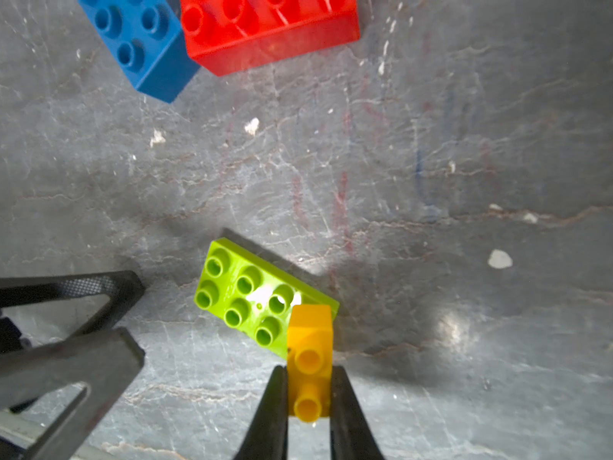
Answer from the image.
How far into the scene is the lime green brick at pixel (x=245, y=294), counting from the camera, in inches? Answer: about 4.3in
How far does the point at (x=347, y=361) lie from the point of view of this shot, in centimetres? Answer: about 11.4cm
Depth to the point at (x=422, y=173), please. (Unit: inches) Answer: about 3.7in
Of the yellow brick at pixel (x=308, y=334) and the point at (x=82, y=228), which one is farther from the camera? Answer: the point at (x=82, y=228)
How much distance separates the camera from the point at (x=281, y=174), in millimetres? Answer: about 111mm
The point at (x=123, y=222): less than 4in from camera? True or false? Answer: false
